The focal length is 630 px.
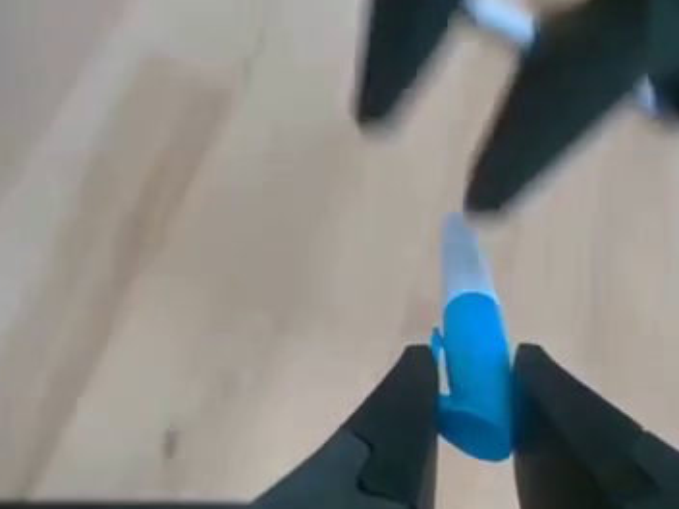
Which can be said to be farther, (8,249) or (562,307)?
(562,307)

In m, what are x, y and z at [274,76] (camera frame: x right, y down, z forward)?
(-0.024, -0.070, 0.257)

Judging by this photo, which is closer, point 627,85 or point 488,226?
point 627,85

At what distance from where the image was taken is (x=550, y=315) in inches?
10.99

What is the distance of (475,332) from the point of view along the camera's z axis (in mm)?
109

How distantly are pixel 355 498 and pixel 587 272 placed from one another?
26.7cm

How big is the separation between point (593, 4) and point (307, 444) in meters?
0.16

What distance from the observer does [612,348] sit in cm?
29.0

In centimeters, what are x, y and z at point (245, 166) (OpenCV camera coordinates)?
(-3.3, -3.2, 23.8)

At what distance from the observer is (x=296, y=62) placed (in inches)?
10.36

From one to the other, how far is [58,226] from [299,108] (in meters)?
0.10

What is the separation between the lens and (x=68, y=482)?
18.1 centimetres

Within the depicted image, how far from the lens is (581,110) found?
119mm

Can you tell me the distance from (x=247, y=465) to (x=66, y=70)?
0.14 m

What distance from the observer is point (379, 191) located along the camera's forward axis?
26.0 cm

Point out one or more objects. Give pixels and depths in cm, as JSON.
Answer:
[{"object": "blue marker", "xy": [473, 375], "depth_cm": 10.1}]

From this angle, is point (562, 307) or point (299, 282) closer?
point (299, 282)

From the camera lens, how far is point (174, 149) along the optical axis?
0.23 meters
